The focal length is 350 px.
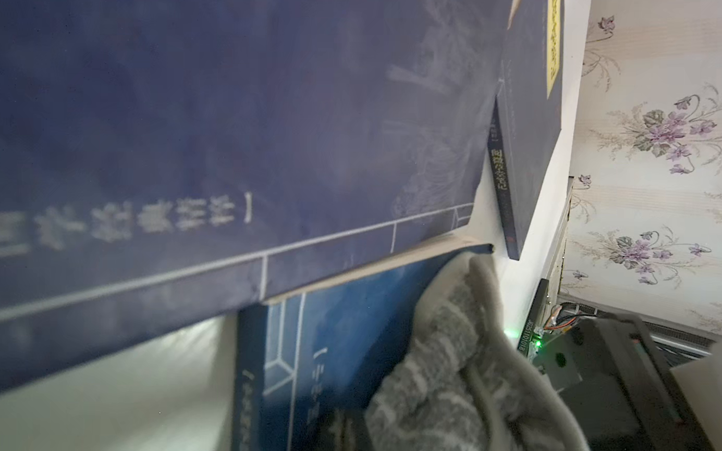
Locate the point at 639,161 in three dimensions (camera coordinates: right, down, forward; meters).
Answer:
(0.453, -0.098, 0.591)

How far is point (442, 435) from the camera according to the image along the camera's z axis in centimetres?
9.8

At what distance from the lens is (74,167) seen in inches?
1.53

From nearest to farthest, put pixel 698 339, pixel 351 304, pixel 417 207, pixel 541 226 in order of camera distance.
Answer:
pixel 351 304 → pixel 417 207 → pixel 541 226 → pixel 698 339

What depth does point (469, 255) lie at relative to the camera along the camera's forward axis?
0.129 meters

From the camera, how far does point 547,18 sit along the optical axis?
0.226 metres

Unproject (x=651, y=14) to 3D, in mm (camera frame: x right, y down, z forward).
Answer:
(391, -266, 491)

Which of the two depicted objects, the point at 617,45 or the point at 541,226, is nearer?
the point at 541,226

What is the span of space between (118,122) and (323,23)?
3.6 cm

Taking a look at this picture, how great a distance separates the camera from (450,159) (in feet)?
0.384

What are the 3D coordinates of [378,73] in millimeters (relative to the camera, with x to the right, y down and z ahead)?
(4, -31, 76)

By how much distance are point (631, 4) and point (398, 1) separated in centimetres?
60.2

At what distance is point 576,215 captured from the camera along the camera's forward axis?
0.702 metres

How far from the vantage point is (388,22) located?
0.075 metres

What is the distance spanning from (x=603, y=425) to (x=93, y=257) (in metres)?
0.190

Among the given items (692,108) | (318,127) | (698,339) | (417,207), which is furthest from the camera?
(698,339)

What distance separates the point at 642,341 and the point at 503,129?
4.61 inches

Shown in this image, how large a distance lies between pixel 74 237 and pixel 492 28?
13.5 centimetres

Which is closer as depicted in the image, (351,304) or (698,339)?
(351,304)

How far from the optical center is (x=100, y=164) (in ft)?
0.133

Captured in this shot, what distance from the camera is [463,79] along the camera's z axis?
0.114 meters

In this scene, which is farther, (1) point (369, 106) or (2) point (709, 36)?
(2) point (709, 36)

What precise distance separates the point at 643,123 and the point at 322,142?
0.679 m
